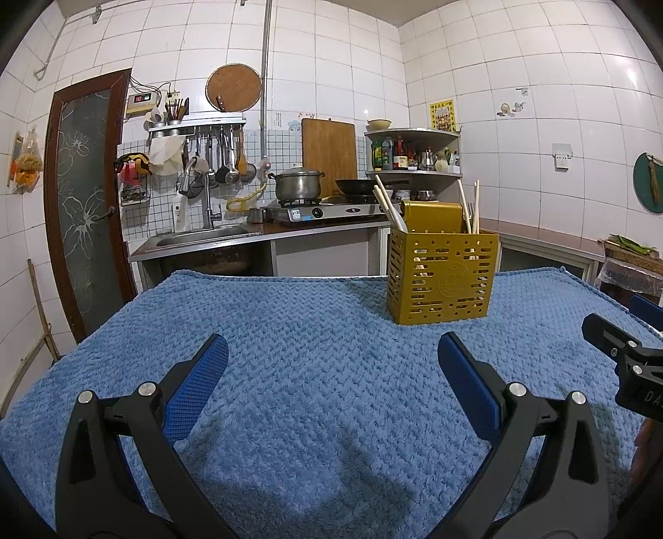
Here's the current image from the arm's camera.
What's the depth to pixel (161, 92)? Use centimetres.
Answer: Around 100.5 centimetres.
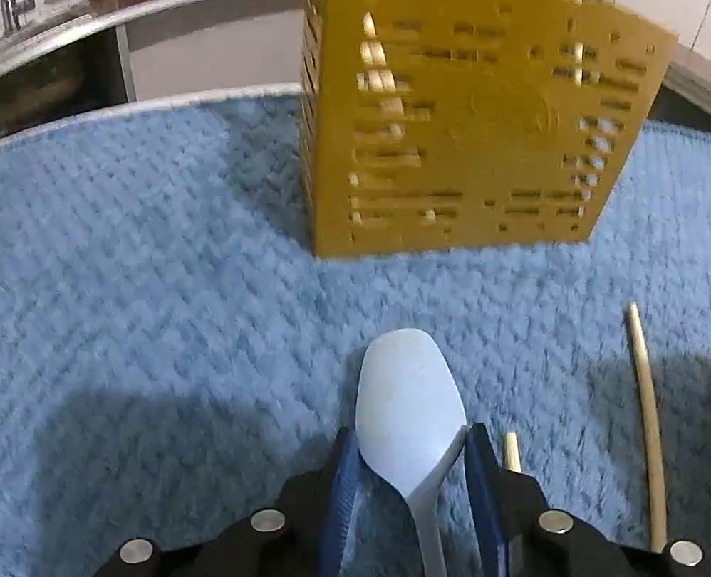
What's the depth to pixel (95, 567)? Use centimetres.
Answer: Around 10.4 centimetres.
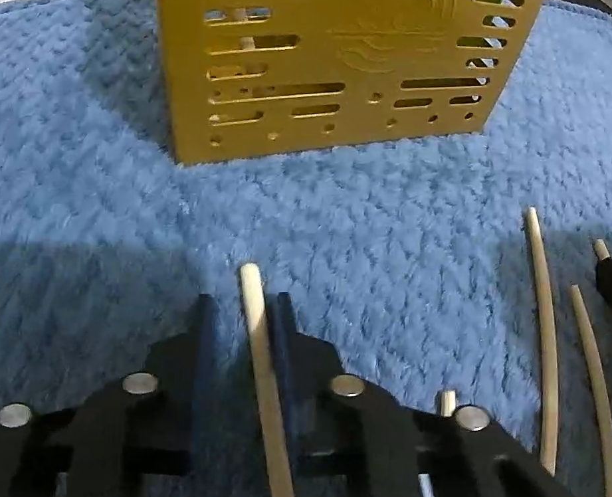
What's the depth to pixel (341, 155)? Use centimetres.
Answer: Around 16.6 centimetres.
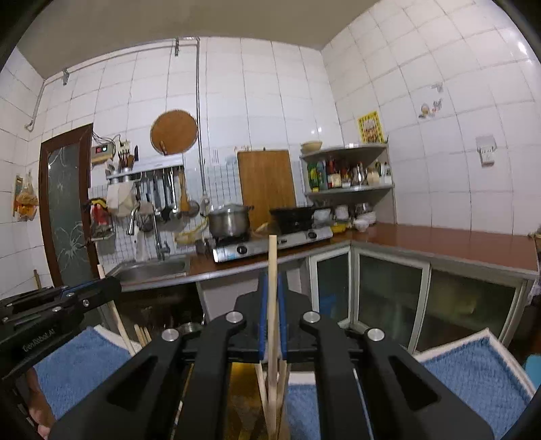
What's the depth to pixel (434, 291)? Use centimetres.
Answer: Around 69.4 centimetres.
